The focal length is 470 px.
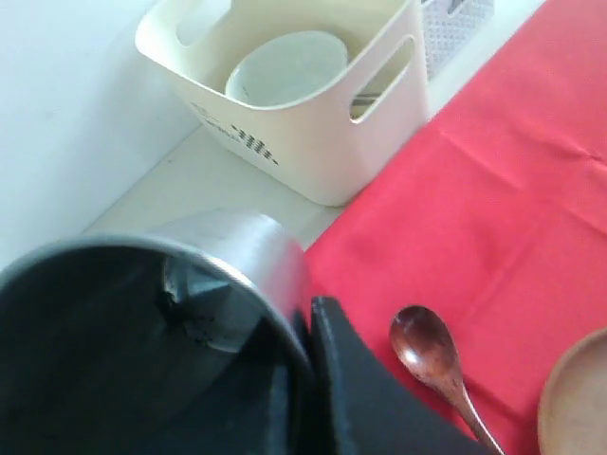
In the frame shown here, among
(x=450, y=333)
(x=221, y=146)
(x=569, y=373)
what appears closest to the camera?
(x=569, y=373)

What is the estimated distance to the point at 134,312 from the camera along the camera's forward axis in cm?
14.2

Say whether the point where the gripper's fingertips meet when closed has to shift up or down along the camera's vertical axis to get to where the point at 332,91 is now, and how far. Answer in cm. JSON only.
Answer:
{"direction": "up", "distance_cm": 10.9}

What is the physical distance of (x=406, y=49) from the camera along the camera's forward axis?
0.367 meters

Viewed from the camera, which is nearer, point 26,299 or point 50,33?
point 26,299

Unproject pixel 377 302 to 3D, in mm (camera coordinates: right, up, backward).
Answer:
(59, -75, -363)

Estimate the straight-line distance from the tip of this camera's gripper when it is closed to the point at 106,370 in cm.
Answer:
5.9

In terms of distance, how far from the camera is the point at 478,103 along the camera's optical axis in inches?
16.86

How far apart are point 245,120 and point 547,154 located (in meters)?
0.246

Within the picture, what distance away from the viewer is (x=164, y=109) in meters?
0.529

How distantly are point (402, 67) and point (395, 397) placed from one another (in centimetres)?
34.3

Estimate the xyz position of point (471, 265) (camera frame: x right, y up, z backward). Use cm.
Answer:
(13.0, -4.5, -35.7)

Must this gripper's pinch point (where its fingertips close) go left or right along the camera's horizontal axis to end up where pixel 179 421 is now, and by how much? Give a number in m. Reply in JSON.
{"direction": "left", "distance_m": 0.019}

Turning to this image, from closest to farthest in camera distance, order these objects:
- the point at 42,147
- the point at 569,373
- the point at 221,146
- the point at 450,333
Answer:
the point at 569,373, the point at 450,333, the point at 42,147, the point at 221,146

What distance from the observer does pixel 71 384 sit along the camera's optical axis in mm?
122

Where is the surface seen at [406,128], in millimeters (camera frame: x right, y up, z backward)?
(93, 69, -412)

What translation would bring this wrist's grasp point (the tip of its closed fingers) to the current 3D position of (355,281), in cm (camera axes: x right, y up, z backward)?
(4.1, -2.8, -25.2)

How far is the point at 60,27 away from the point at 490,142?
1.295 ft

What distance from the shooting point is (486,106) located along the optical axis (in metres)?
0.424

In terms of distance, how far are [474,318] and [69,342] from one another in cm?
28.6

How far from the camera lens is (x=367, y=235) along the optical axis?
38.7cm

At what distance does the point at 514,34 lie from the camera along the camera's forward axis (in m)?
0.462

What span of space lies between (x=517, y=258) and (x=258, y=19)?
0.365 meters

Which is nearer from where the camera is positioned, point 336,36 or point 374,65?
point 374,65

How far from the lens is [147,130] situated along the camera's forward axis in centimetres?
52.7

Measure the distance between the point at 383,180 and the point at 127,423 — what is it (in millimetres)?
317

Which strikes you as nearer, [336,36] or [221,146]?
[336,36]
